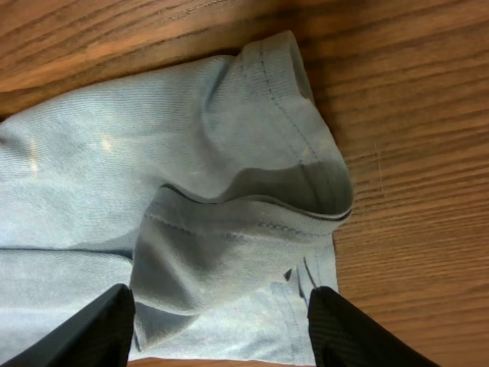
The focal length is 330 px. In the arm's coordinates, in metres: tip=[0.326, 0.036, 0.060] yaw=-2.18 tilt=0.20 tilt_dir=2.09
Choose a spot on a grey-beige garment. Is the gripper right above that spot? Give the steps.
Grey-beige garment: pixel (158, 184)
Going straight down, the gripper lands at: (231, 195)
Gap right in the picture: about -0.034 m
Gap up in the picture: about -0.005 m (measured in the arm's xy plane; from this camera angle, the point appears above the landing spot)
Picture right, in the arm's axes = (cos(yaw), sin(yaw)) = (cos(-2.18), sin(-2.18)) = (-0.572, -0.820)
Picture up, in the arm's axes = (-sin(yaw), cos(yaw)) = (0.820, -0.572)
Move = gap right * picture right + gap up * picture up = -0.034 * (-0.572, -0.820) + (-0.005) * (0.820, -0.572) = (0.015, 0.031) m
New position = tip + move = (0.326, 0.036) + (0.015, 0.031) = (0.341, 0.067) m
Length of the move = sqrt(0.015^2 + 0.031^2) = 0.034 m
Lined up (within 0.02 m)? 0.034 >= 0.02, so no
